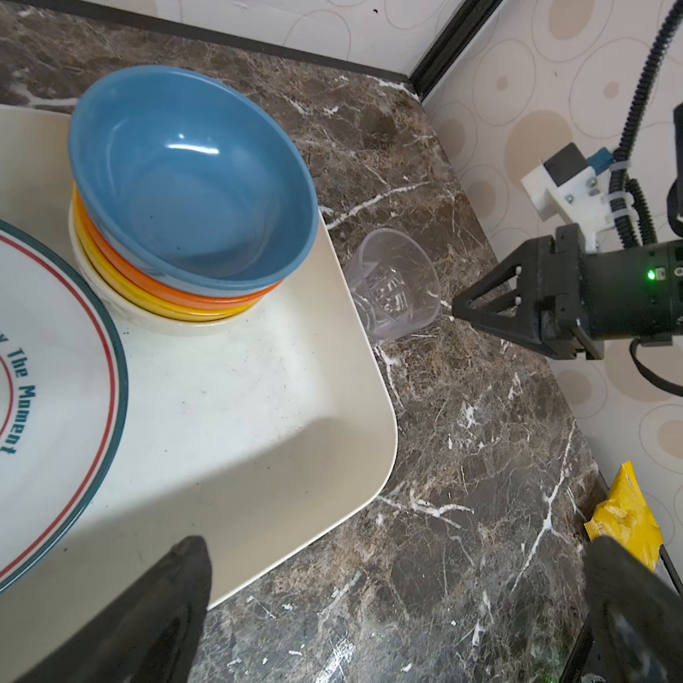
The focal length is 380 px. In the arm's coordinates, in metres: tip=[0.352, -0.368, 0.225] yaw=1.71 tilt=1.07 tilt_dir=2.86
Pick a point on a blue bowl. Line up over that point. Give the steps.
Blue bowl: pixel (192, 174)
Going straight down, the gripper lands at: (197, 557)
Offset right in the image: about -0.063 m
Offset up in the image: about 0.191 m
Image right, in the arm's axes = (cos(yaw), sin(yaw)) = (cos(1.71), sin(1.71)) = (-0.139, 0.990)
Image up, in the arm's axes = (-sin(yaw), cos(yaw)) = (-0.990, -0.139)
Move = offset right * image right + offset up * image up = -0.063 * (-0.139, 0.990) + 0.191 * (-0.990, -0.139) = (-0.180, -0.089) m
New position = tip + move = (0.352, -0.368) + (-0.180, -0.089) = (0.172, -0.457) m
Distance to move = sqrt((-0.180)^2 + (-0.089)^2) = 0.201 m
Lined up before the move (within 0.02 m)? 0.201 >= 0.02, so no
